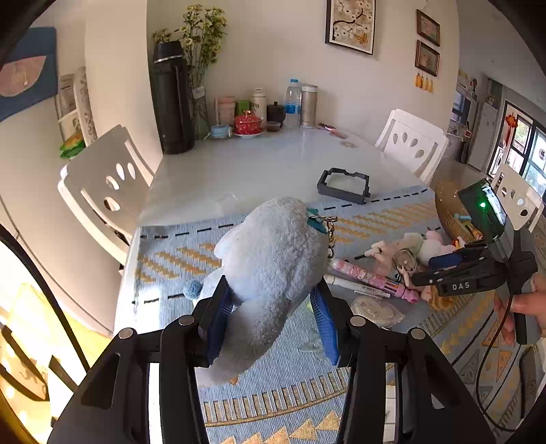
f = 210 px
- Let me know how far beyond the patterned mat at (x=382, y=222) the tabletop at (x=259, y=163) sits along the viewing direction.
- 17.8 centimeters.
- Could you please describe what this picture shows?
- In a home dining area, a black two-fingered gripper holds a soft grey object over a table with a blue patterned cloth and assorted small items, while a hand on the right holds another black device with a lit screen.
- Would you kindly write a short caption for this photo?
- A black gripper holds a fluffy grey plush item above a cluttered dining table.
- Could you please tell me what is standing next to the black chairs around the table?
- The chairs around the table are actually white, not black.
